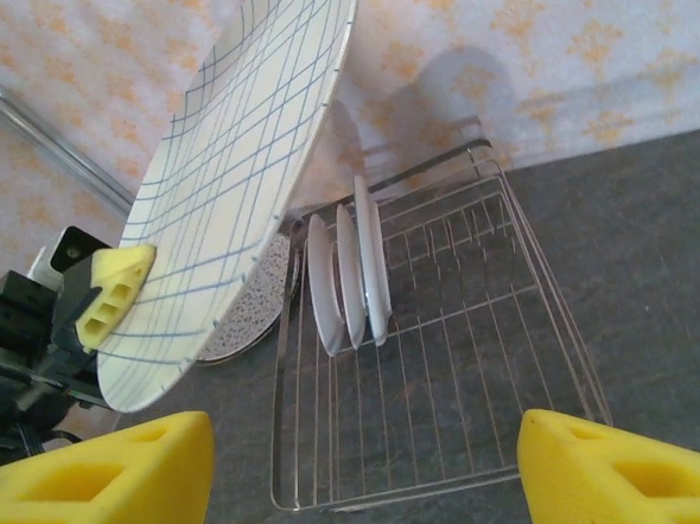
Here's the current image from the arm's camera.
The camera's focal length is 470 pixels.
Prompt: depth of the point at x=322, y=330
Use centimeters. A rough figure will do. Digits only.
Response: 52

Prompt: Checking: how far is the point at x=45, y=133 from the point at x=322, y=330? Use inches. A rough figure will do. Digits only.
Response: 26

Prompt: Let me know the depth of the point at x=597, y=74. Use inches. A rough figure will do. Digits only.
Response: 21

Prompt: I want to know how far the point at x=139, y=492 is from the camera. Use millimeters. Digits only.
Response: 66

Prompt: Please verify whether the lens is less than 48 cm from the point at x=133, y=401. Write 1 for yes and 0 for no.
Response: 1

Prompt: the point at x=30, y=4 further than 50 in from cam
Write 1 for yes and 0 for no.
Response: 0

